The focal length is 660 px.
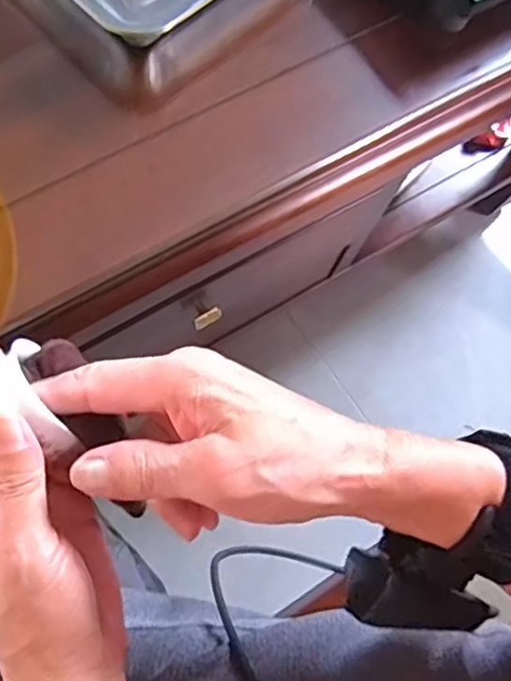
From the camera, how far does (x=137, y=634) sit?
356 millimetres

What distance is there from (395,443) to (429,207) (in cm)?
70.2

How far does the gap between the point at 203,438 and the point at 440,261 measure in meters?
0.90

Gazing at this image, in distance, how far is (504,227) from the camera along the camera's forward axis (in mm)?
1667

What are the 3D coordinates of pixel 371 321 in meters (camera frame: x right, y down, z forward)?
(0.176, -0.029, 1.042)

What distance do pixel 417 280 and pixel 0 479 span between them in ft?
2.96

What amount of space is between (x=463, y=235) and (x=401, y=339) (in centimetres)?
20.4

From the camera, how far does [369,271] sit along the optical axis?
3.533ft

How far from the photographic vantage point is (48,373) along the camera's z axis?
0.31m

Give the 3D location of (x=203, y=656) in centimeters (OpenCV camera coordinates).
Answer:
(-2.8, 16.4, 34.3)

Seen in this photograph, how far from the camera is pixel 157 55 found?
0.53 m

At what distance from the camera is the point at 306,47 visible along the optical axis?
56.5cm

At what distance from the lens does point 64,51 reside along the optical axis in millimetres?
552

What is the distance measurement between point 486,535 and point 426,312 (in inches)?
30.84

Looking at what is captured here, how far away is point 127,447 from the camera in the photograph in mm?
269

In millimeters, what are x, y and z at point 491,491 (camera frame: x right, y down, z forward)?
(100, 64, 296)

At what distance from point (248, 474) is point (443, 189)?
2.549 ft

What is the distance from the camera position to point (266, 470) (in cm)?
26.0
